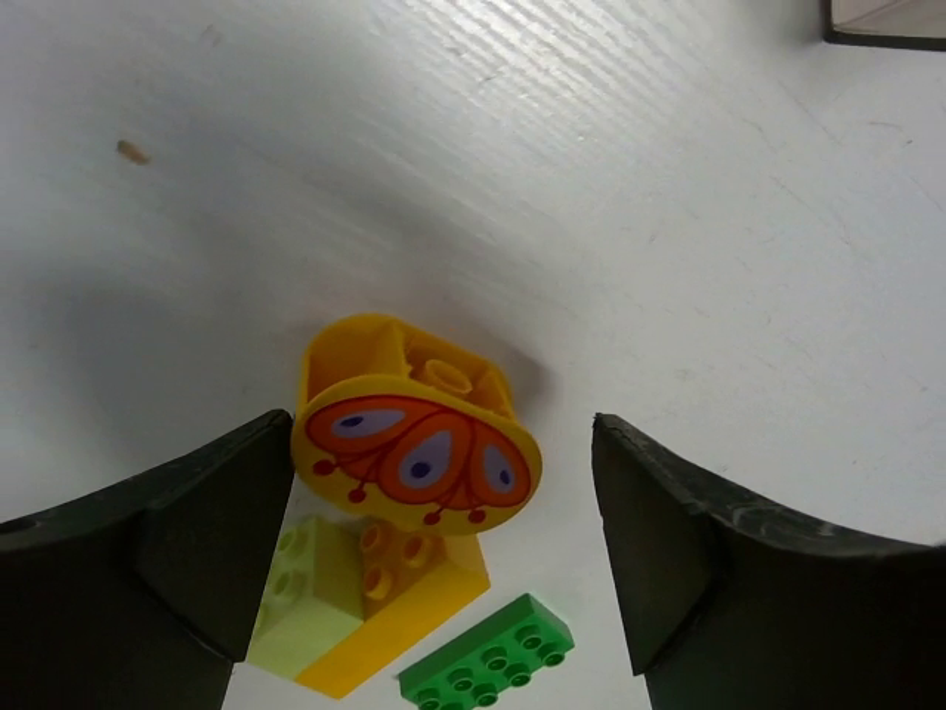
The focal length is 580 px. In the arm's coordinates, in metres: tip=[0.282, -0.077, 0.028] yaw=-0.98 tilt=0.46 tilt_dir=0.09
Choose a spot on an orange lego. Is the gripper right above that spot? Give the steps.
Orange lego: at (408, 437)
Going straight down, the gripper lands at: (441, 425)
Gap right in the image ≈ -0.009 m
Gap up in the image ≈ 0.008 m, ignoring height (the point only appears below the landing spot because of the viewpoint)
Image right, in the arm's axes = (cos(yaw), sin(yaw)) = (cos(-0.98), sin(-0.98)) = (0.557, -0.830)
Image up, in the arm's axes = (-sin(yaw), cos(yaw)) = (0.830, 0.557)
Move = gap right * image right + gap up * image up = -0.009 * (0.557, -0.830) + 0.008 * (0.830, 0.557) = (0.002, 0.012) m
New position = tip + move = (0.282, -0.077) + (0.002, 0.012) = (0.284, -0.065) m
Length of the move = sqrt(0.002^2 + 0.012^2) = 0.012 m
Lined up (within 0.02 m)? 0.012 < 0.02, so yes
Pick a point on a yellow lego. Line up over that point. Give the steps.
Yellow lego: at (311, 607)
Going straight down, the gripper lands at: (441, 425)
Gap right in the image ≈ -0.038 m
Gap up in the image ≈ -0.048 m
Image right, in the arm's axes = (cos(yaw), sin(yaw)) = (cos(-0.98), sin(-0.98)) = (0.557, -0.830)
Image up, in the arm's axes = (-sin(yaw), cos(yaw)) = (0.830, 0.557)
Move = gap right * image right + gap up * image up = -0.038 * (0.557, -0.830) + (-0.048) * (0.830, 0.557) = (-0.061, 0.005) m
New position = tip + move = (0.282, -0.077) + (-0.061, 0.005) = (0.221, -0.072) m
Length of the move = sqrt((-0.061)^2 + 0.005^2) = 0.061 m
Lined up before the move (within 0.02 m)? 0.061 >= 0.02, so no
